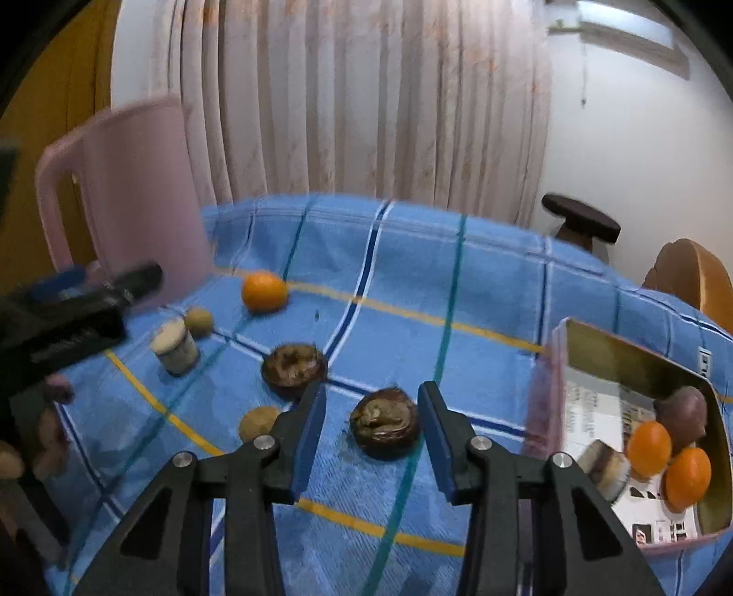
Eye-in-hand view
Prompt: Range to pixel (563,335)? Measure in m.
Response: 0.145 m.

Prompt: Range to pixel (351,329)? Measure in m.
Response: 0.215 m.

Prompt: Range to pixel (477,84)? Measure in m.
Response: 1.020 m.

Prompt: Range to pixel (513,171)? Measure in m.
Response: 1.558 m.

Prompt: Range to pixel (595,240)? Measure in m.
Response: 1.655 m.

Prompt: Range to pixel (481,199)? Measure in m.
Response: 1.538 m.

Prompt: What distance is pixel (381,219) from the camera at? Measure in m.
Response: 0.251 m.

